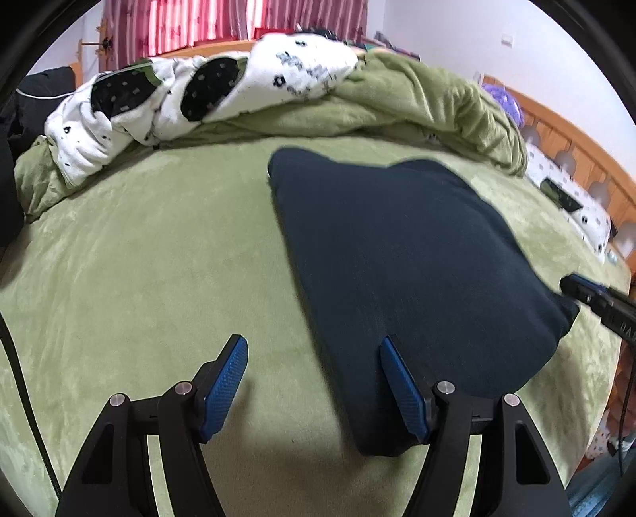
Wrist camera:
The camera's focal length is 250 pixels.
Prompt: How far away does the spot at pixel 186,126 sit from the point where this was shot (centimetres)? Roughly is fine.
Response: 38 cm

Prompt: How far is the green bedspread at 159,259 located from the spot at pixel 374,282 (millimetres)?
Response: 208 mm

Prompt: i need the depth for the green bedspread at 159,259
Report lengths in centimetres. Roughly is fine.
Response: 22 cm

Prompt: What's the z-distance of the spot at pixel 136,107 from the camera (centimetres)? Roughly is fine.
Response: 28 cm

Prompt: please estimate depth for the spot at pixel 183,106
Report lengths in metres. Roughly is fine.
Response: 0.34 m

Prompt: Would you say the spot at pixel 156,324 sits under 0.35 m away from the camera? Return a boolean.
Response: true

